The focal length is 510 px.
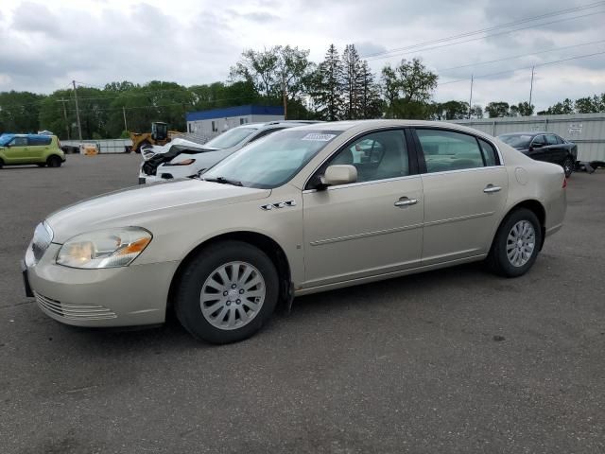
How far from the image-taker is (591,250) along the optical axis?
634 centimetres

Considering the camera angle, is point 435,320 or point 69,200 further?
point 69,200

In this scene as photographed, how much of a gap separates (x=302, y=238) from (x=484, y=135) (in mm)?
2348

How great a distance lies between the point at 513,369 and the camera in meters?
3.19

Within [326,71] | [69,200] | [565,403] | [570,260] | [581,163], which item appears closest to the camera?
[565,403]

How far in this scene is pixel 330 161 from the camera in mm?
4020

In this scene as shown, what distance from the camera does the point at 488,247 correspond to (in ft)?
15.9

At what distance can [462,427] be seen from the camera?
8.45 feet

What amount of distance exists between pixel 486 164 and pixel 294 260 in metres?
2.26

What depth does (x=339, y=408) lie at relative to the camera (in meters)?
2.78

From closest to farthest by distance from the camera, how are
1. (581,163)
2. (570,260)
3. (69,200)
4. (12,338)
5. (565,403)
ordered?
(565,403)
(12,338)
(570,260)
(69,200)
(581,163)

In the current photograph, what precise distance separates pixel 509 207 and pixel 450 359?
211 cm

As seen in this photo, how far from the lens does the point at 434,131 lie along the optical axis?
182 inches

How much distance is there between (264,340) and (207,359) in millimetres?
468

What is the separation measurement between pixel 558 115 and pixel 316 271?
71.4ft

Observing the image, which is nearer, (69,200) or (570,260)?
(570,260)

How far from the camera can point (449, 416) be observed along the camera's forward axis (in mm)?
2674

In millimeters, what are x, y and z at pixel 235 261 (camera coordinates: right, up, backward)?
(-464, -240, -3523)

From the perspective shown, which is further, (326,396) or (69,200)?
(69,200)

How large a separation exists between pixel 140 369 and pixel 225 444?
3.40 feet

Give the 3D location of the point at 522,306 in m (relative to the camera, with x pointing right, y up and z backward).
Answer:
(1.86, -0.68, -4.29)

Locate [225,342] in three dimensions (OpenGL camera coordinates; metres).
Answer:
(-0.54, -0.81, -3.55)

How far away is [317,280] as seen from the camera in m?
3.92
